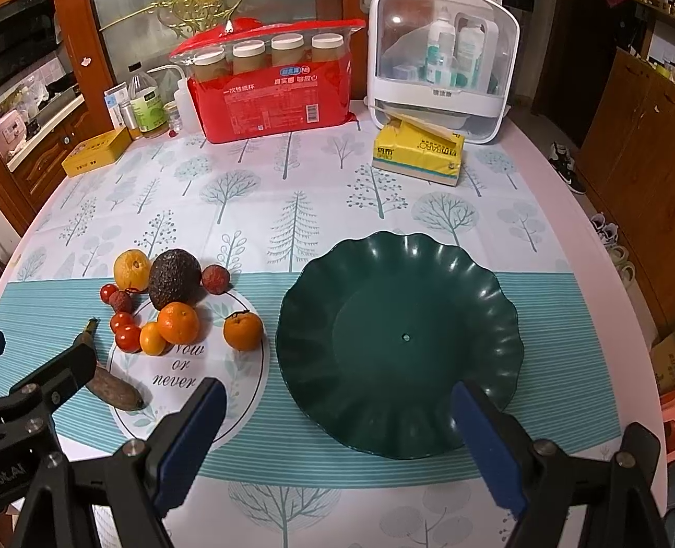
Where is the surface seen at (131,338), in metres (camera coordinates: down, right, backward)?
(0.066, -0.221, -0.285)

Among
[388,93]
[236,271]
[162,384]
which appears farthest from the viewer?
[388,93]

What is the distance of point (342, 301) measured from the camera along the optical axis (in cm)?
32.5

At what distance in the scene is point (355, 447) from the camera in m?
0.22

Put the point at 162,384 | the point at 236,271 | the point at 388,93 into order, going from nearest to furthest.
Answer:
the point at 162,384 → the point at 236,271 → the point at 388,93

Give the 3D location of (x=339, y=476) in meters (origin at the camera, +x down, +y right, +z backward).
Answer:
(0.169, 0.002, -0.228)

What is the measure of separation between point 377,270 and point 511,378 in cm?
17.9

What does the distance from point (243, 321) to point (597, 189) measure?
7.073 ft

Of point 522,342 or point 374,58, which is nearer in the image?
point 522,342

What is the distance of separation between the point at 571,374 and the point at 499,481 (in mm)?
292

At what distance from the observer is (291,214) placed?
41.7 centimetres

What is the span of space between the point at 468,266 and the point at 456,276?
0.69 inches

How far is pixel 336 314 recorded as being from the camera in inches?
12.47

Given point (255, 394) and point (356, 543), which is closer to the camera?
point (356, 543)

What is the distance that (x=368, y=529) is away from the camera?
198 mm

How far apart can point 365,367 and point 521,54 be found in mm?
3312

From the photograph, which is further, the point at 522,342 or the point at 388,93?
the point at 388,93

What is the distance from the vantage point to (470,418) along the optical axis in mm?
95

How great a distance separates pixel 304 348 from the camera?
285mm

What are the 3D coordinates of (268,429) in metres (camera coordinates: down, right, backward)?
(0.137, -0.062, -0.254)

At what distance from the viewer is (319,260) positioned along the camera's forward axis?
1.097 ft

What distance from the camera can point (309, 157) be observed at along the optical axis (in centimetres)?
50.0

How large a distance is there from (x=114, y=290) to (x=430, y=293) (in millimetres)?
379
